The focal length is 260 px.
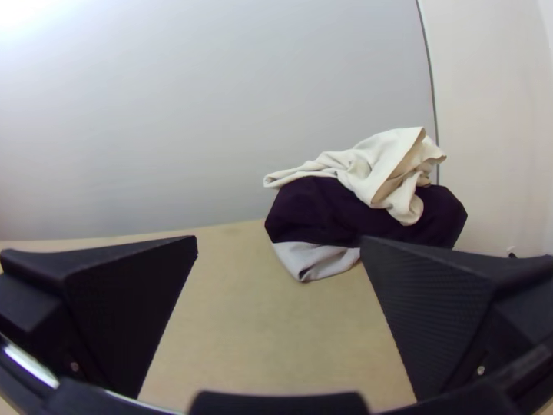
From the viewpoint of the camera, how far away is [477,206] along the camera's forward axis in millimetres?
598

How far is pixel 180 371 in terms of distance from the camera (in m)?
0.206

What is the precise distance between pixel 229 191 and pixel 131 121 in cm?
32.6

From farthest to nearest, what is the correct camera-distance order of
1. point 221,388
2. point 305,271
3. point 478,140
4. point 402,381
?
point 478,140
point 305,271
point 221,388
point 402,381

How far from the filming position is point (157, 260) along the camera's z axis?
76 mm

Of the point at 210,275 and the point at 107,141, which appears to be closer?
the point at 210,275

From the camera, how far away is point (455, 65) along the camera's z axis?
520 mm

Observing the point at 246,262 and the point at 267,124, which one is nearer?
the point at 246,262

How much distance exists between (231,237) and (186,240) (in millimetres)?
405

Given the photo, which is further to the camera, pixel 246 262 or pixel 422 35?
pixel 422 35

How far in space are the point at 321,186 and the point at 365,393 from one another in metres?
0.273

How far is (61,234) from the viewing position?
26.39 inches

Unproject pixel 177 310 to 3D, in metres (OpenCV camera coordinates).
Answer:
(-0.123, 0.132, 0.298)

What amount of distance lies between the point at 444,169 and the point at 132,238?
88.4cm

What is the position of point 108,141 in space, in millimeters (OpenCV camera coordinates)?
(-464, -169, 603)

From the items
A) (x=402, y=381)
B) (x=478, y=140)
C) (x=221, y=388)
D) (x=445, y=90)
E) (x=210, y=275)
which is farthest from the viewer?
(x=445, y=90)

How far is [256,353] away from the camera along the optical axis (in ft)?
0.749

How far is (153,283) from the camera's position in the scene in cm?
7.4

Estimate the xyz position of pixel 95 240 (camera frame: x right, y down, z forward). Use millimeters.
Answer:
(-436, 94, 528)

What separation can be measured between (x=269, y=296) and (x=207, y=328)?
0.284ft

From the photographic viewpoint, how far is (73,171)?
61.7cm

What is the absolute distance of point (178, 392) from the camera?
0.595 ft

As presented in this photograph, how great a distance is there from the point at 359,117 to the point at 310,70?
0.584 ft
